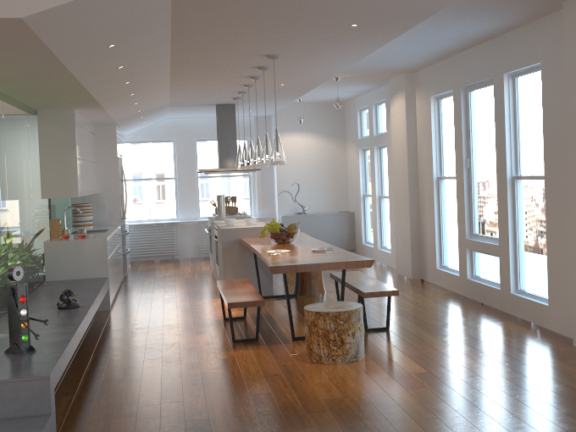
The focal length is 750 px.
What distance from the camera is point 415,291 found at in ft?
29.0

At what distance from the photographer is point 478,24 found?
6.50m

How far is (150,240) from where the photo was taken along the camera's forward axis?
44.9 ft

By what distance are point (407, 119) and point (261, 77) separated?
7.88 ft

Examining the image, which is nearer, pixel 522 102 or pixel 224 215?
pixel 522 102

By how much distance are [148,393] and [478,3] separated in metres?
3.76

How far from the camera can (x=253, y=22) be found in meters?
5.27

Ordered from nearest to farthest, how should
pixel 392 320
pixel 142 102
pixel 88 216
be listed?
pixel 392 320, pixel 142 102, pixel 88 216

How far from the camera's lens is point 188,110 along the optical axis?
12038 mm

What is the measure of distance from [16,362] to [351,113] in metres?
9.30

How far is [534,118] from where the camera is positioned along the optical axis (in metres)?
6.78

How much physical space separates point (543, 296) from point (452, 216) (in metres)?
2.26

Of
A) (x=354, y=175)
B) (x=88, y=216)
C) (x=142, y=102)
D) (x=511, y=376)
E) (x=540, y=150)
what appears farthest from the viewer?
(x=354, y=175)

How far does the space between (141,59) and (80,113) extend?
9.91 ft

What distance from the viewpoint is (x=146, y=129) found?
1358cm

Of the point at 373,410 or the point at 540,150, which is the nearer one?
the point at 373,410

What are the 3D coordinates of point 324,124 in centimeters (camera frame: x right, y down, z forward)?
(67, -166, 1353)

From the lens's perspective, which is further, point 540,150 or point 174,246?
point 174,246

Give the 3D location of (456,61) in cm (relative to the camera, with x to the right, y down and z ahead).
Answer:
(188, -172, 822)

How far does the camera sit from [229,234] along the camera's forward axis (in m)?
9.03

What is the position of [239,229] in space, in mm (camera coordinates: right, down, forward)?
(-578, 165, 9035)

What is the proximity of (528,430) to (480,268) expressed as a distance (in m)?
4.15

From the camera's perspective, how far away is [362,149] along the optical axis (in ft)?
41.8
